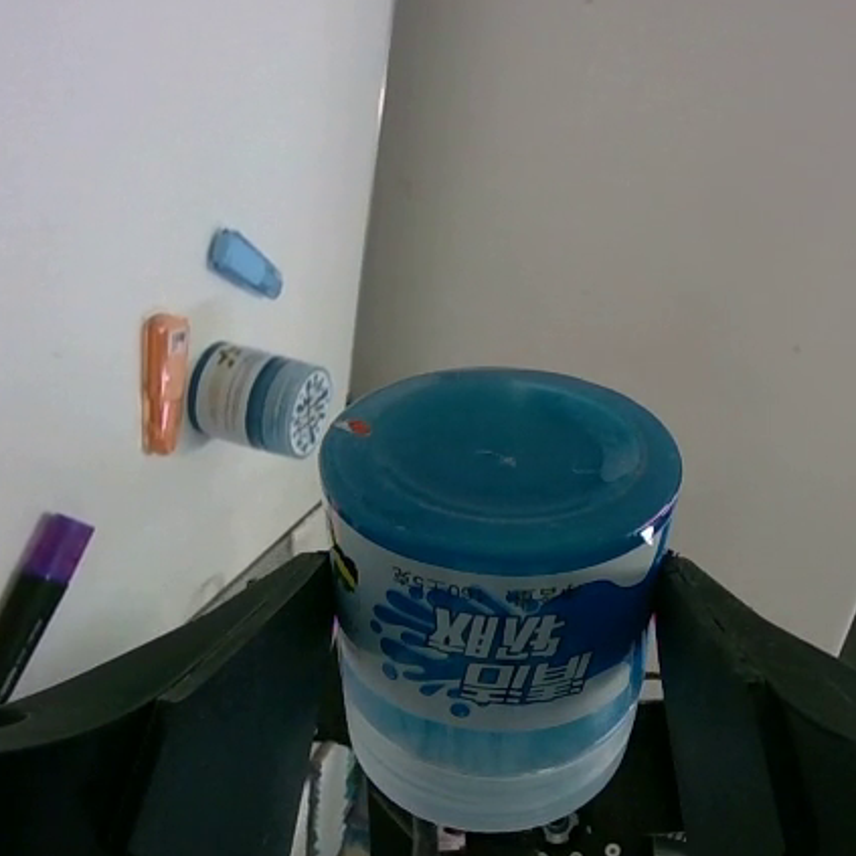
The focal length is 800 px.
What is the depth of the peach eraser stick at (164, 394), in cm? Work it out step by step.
Real size ≈ 8.6 cm
Edge pixels: (164, 314), (164, 454)
Apparent size = 454 − 314 = 140 px
Depth = focal length × real size / apparent size = 800 × 8.6 / 140 = 49.1 cm
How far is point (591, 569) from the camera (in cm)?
11.7
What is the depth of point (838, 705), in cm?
7.5
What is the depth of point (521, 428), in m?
0.14
